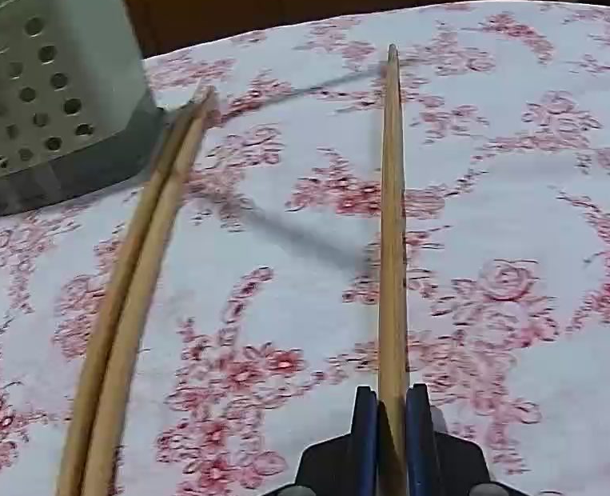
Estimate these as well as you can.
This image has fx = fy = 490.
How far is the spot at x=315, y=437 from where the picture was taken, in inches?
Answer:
~5.0 in
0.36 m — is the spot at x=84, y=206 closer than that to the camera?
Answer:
yes
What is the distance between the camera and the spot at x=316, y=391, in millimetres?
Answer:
~136 mm
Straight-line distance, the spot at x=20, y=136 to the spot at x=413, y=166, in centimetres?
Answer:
~18.6 cm
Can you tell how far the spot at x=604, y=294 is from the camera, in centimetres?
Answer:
~13.6 cm
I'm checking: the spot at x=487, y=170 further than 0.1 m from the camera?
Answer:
yes
